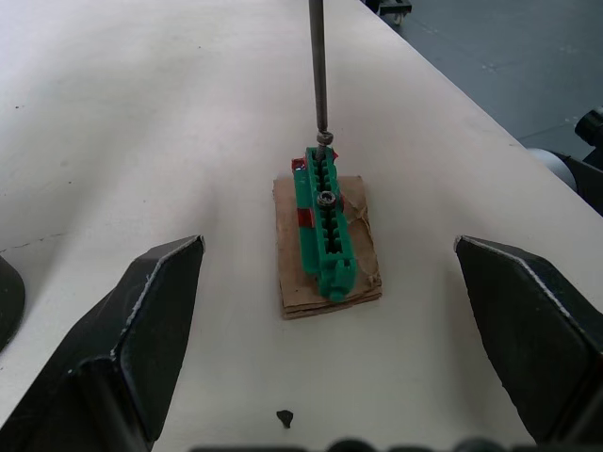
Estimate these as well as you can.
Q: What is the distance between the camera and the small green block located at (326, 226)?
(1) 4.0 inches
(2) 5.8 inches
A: (1)
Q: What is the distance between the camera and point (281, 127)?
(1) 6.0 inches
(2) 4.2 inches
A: (1)
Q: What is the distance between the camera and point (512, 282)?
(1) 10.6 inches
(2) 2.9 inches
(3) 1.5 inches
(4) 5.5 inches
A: (2)
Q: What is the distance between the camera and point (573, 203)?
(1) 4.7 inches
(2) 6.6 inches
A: (1)
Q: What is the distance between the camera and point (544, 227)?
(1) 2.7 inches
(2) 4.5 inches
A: (2)
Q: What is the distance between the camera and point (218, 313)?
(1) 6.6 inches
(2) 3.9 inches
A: (2)
